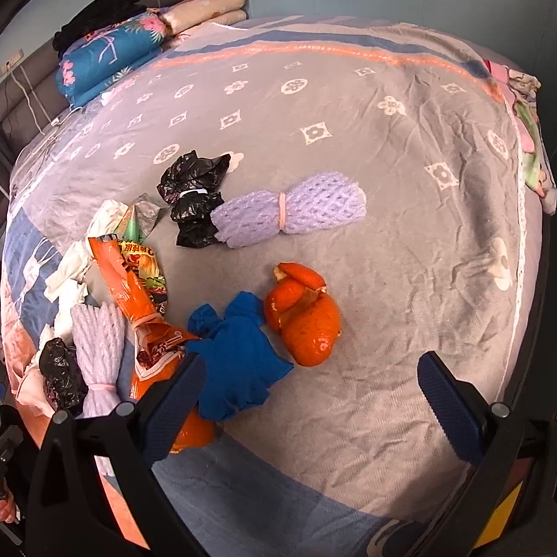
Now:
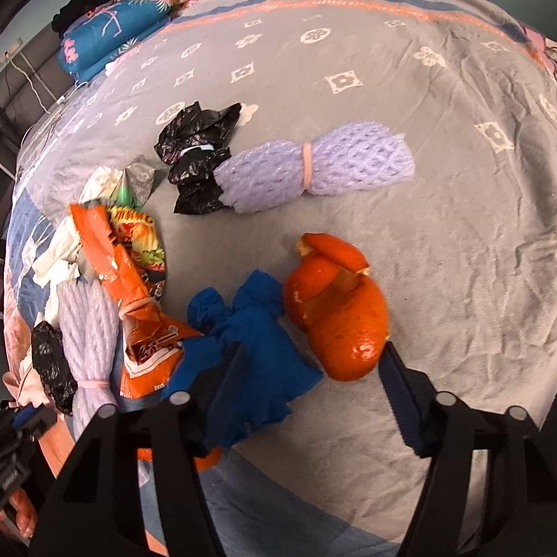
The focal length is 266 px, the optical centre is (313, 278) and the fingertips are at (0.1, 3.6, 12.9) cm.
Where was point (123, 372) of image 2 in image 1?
[133, 376]
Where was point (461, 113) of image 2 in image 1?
[413, 156]
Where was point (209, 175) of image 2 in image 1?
[205, 216]
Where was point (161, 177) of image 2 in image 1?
[163, 214]
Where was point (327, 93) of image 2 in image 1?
[301, 143]
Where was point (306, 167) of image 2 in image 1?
[281, 212]
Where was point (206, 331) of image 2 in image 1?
[203, 336]
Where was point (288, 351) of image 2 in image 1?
[266, 349]
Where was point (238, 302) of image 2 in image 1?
[228, 314]
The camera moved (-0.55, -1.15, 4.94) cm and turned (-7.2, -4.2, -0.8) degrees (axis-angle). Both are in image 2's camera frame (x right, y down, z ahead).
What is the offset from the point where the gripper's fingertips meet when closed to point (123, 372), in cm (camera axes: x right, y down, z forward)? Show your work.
In image 1: (133, 376)
Lens distortion: noticeable, but triangulation still works here
Without the rotation = (133, 376) rotated by (7.2, 4.2, 0.8) degrees = (165, 334)
Parallax in x = 165 - 123 = 42 px
Pixels from centre = 165 - 313 = -148 px
Depth = (focal length * move right - pixels from centre * move ahead) / parallax = (266 * (-0.55) - (-148) * 4.94) / 42 = (-146.3 - (-731.12)) / 42 = 584.82 / 42 = 13.9 cm
Right of the camera ~ -13.0 cm
Down from the camera ~ 6.4 cm
From the fingertips = (right, down, depth) - fingertips = (-13.0, 6.4, 13.9) - (0.1, 3.6, 12.9) = (-13.1, 2.8, 1.0) cm
If I closed now, would that point be between the fingertips? no
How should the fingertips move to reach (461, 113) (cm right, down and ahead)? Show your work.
In image 1: (413, 156)
Lens distortion: too large to triangulate
Depth by eye ~ 18.3 cm
Right of the camera ~ 13.8 cm
Down from the camera ~ -15.5 cm
From the fingertips = (right, down, depth) - fingertips = (13.8, -15.5, 18.3) - (0.1, 3.6, 12.9) = (13.7, -19.1, 5.4) cm
If I closed now, would that point be between the fingertips? no
